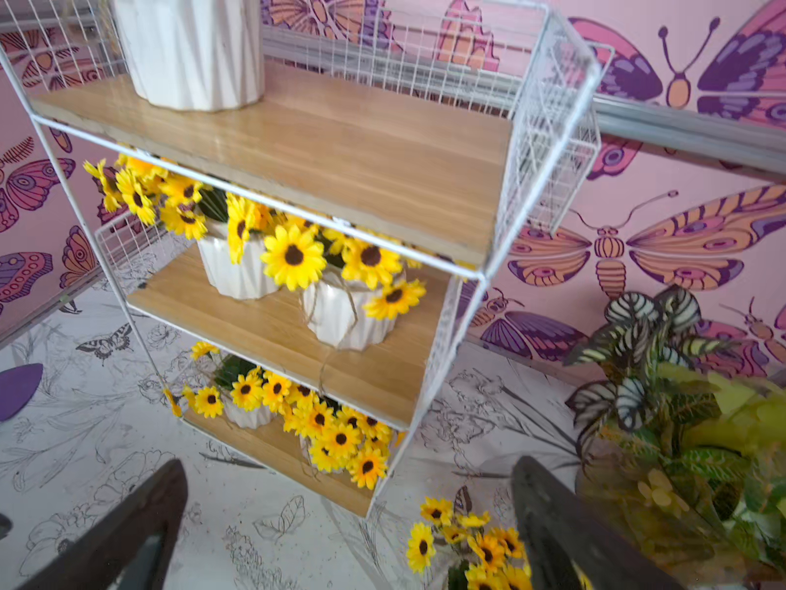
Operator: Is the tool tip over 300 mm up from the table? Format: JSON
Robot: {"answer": true}
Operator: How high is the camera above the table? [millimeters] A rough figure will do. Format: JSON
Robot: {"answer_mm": 495}
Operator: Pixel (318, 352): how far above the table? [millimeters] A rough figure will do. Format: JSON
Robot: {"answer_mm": 251}
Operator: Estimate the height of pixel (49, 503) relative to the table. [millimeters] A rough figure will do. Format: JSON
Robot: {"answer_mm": 0}
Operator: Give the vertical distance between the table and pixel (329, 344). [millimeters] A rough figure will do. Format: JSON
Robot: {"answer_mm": 253}
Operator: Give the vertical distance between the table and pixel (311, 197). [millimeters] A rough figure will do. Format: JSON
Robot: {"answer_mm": 409}
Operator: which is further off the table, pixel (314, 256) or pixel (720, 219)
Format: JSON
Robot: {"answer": "pixel (314, 256)"}
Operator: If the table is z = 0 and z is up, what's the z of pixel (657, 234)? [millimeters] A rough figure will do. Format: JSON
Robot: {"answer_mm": 270}
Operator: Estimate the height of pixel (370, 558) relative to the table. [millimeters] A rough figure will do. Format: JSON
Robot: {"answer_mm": 0}
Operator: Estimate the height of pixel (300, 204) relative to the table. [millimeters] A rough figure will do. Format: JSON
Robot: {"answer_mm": 403}
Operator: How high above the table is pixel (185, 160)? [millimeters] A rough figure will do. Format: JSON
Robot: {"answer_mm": 406}
